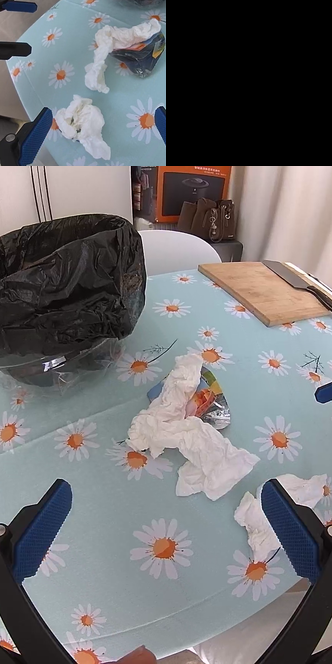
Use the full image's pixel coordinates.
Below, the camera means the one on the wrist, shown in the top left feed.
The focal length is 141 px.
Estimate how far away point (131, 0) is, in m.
0.27
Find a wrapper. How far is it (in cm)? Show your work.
Pixel: (139, 58)
Edges: (136, 44), (149, 74)
Apparent size = √((149 - 136)² + (74 - 44)²) = 33 px
True size ≈ 5.2 cm
Depth = focal length × true size / apparent size = 141 × 5.2 / 33 = 22.2 cm
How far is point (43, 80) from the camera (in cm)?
28.5
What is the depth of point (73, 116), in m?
0.19
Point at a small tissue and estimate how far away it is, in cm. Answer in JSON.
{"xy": [83, 124], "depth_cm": 18.5}
